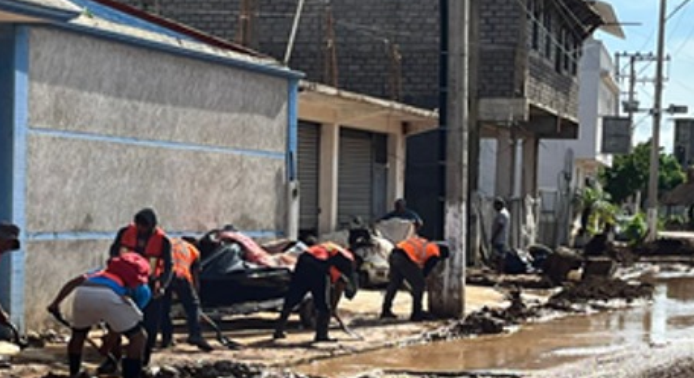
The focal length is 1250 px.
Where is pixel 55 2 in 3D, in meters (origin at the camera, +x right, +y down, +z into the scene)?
(-3.05, -1.95, 13.20)

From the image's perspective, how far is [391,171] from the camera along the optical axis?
90.1 feet

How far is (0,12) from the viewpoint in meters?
12.7

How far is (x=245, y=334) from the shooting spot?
15145 millimetres

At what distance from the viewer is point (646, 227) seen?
153ft

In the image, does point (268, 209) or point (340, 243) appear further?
point (340, 243)

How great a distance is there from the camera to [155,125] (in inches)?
625

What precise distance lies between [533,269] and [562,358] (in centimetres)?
1393

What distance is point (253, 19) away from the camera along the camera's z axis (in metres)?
30.3

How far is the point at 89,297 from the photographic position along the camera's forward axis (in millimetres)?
10531

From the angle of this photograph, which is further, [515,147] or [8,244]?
[515,147]

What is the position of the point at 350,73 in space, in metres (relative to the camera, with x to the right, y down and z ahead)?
(0.09, -2.73, 29.70)

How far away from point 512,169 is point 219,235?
20.7m

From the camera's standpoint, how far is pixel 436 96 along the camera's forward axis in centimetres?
2947

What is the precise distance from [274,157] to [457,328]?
13.6 ft

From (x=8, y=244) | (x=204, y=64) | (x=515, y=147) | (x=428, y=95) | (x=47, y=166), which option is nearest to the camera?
(x=8, y=244)

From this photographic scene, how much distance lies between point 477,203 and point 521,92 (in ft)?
9.40

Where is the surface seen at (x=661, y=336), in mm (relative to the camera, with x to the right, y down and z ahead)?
(4159, 1943, 16408)

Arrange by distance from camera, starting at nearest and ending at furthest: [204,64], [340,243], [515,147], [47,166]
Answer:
[47,166] < [204,64] < [340,243] < [515,147]

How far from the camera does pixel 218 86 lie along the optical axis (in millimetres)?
17260

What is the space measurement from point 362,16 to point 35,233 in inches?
688

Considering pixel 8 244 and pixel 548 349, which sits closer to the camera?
pixel 8 244

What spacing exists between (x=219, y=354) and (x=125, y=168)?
3.13 metres
